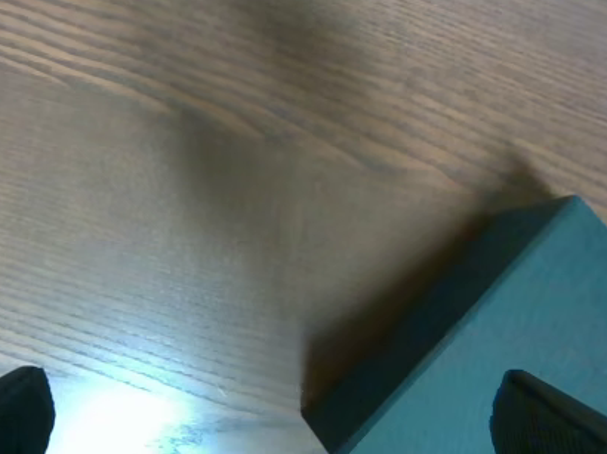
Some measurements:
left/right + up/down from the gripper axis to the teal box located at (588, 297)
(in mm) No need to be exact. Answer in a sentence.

Move the gripper 198mm to the right and 98mm down.

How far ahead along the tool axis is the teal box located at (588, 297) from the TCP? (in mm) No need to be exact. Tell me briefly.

175mm along the approach axis.

